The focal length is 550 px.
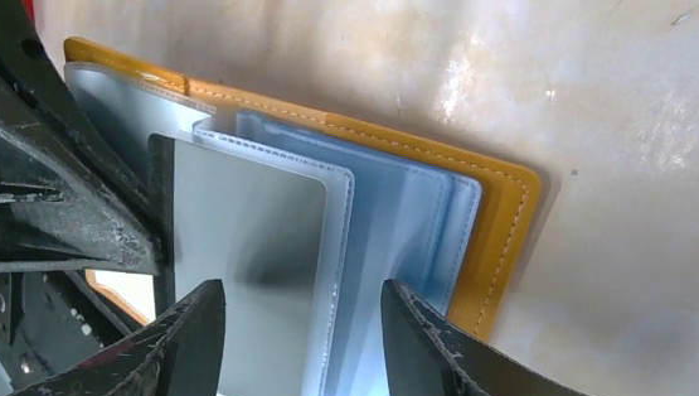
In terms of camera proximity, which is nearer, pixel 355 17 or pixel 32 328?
pixel 355 17

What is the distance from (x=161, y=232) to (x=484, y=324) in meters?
0.10

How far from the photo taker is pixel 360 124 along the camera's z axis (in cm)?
14.8

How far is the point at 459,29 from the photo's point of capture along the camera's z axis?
14.8cm

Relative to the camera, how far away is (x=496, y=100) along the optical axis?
0.469 ft

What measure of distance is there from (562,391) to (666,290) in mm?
58

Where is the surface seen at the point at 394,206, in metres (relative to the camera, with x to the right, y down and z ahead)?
(0.012, 0.002, 0.144)

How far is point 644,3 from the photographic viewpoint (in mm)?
120

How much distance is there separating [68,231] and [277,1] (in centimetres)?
10.3

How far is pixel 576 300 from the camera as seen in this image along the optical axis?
0.13 meters

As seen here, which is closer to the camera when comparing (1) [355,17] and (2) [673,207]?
(2) [673,207]

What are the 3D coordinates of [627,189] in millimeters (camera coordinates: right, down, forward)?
(62, -2, 125)

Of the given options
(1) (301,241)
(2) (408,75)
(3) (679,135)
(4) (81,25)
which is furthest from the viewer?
(4) (81,25)

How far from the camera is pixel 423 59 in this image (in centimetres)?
15.5

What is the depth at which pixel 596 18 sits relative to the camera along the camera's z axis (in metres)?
0.13

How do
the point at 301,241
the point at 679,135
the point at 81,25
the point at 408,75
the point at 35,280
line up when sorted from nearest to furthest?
the point at 679,135
the point at 301,241
the point at 408,75
the point at 81,25
the point at 35,280

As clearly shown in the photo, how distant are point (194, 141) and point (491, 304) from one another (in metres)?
0.09

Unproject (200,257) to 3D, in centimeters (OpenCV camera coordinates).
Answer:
(-4.3, 1.7, 15.3)

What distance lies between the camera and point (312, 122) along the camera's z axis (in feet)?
0.49

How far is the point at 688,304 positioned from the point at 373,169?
3.02 inches

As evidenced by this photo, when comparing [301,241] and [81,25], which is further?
[81,25]

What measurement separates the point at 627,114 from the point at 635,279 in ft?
0.12

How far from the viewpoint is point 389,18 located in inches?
6.34
